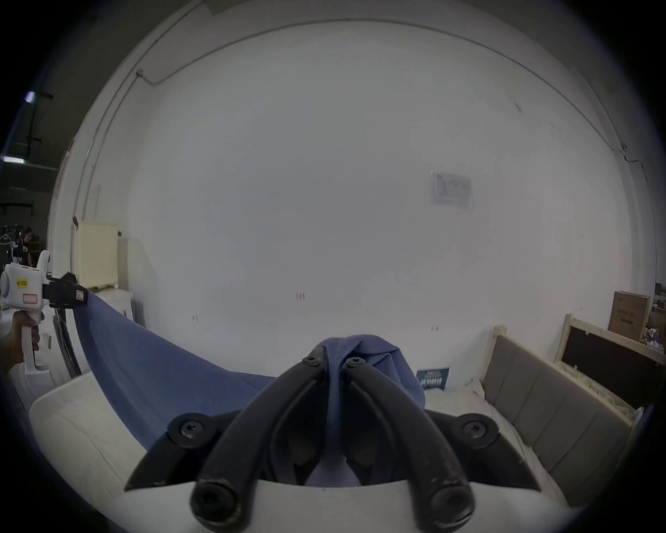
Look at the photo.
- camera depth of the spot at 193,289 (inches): 36
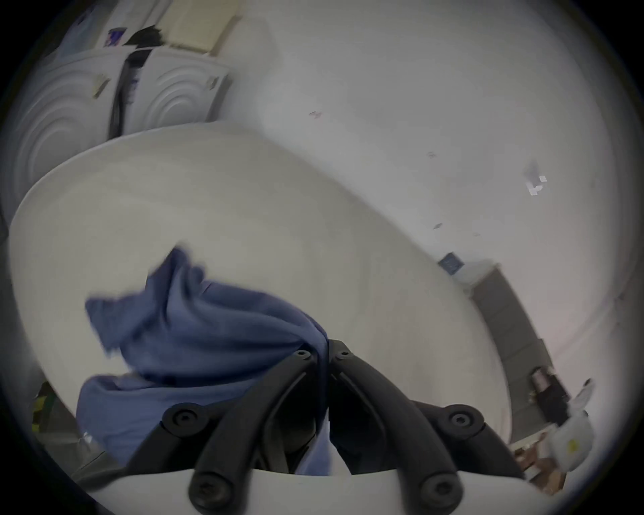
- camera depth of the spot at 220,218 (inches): 14
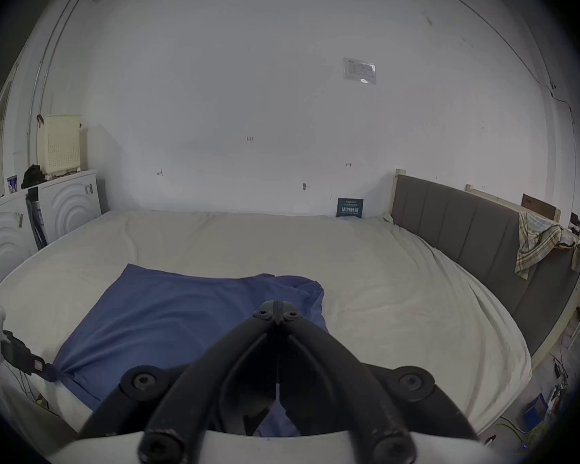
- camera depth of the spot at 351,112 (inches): 39
